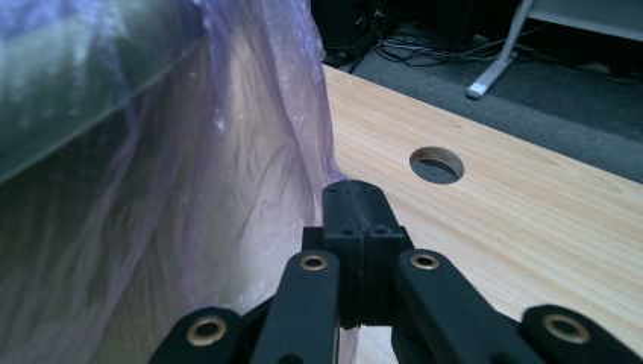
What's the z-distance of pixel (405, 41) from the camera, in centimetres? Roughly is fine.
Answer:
184 centimetres.
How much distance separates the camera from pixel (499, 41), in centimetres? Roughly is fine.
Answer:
166 centimetres.
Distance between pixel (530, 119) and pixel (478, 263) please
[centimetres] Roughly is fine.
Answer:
141 centimetres.
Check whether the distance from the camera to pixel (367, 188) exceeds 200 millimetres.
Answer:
No.
